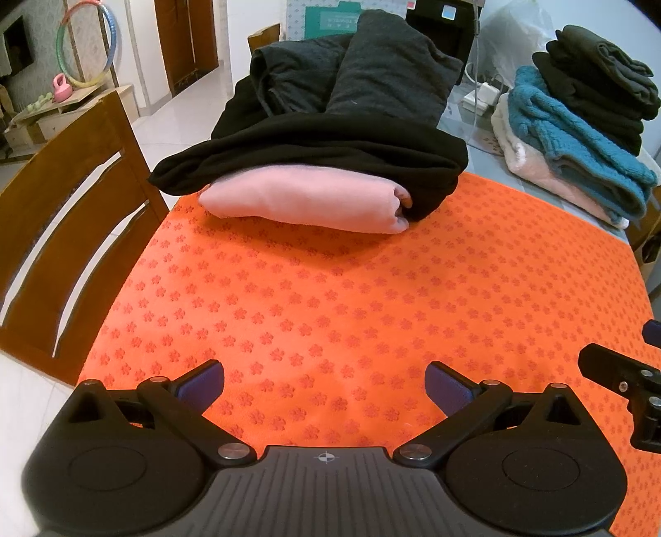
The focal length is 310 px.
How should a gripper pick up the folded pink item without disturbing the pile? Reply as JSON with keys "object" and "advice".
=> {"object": "folded pink item", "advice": "Lift the dark fabrics resting on top of it first, then grip the pink fold gently and raise it slowly so it stays folded."}
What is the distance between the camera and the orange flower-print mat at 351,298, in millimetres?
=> The depth is 264mm.
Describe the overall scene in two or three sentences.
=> A robot gripper with dark jaws is positioned over a table covered in an orange cloth with a small flower pattern. Folded fabric items are piled on the far side of the table, with another stack to the right. A wooden chair stands on the left, and a tiled floor and a doorway are visible behind it.
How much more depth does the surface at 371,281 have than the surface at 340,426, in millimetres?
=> Approximately 68mm.
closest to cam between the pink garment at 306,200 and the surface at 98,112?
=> That's the pink garment at 306,200.
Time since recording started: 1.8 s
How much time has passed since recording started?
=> 1.8 s have passed since recording started.
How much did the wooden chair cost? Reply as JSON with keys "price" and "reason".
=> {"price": null, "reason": "The photo shows the chair but gives no information about its price, so I can't tell."}
